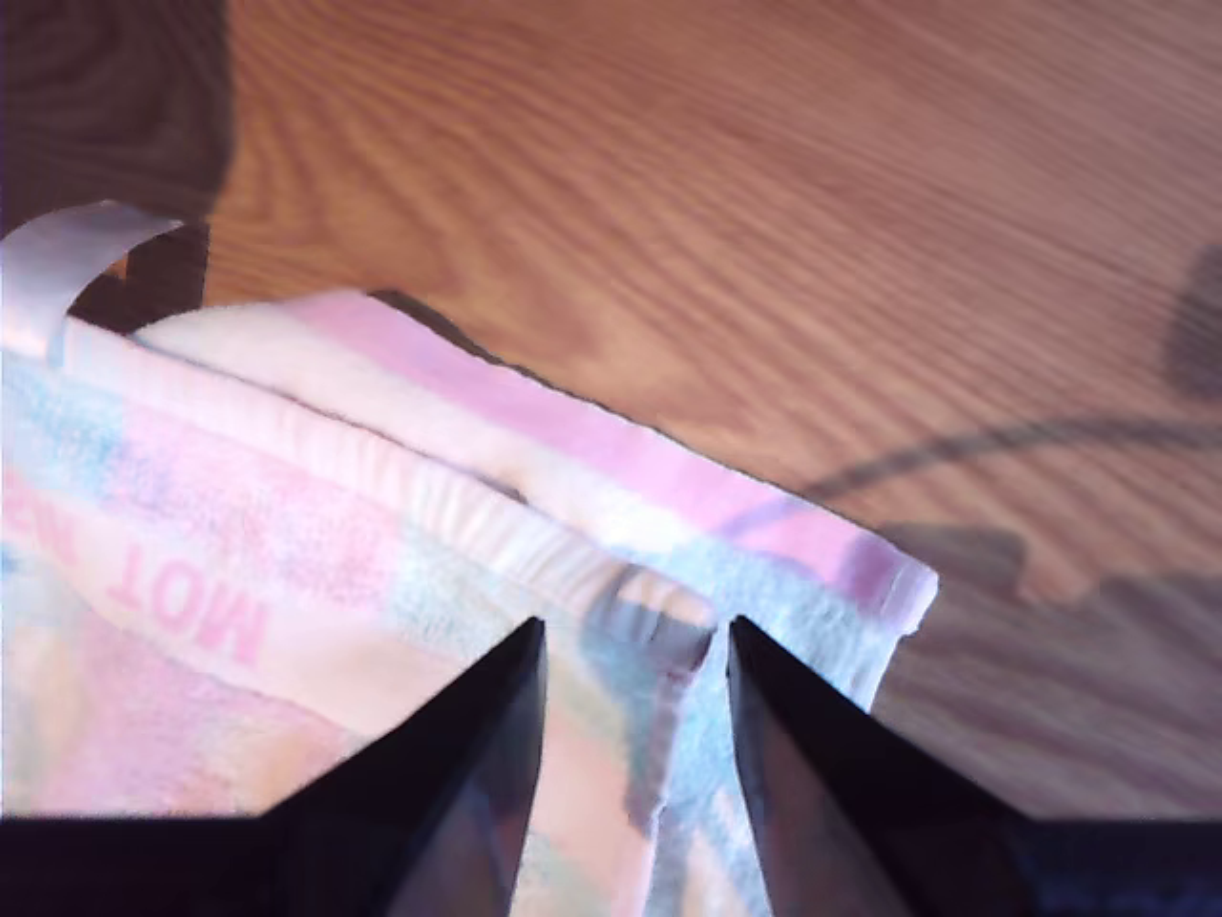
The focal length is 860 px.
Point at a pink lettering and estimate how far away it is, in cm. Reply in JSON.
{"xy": [180, 577], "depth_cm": 19.4}
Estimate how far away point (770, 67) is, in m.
0.16
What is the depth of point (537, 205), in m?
0.18
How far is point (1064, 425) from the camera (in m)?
0.14
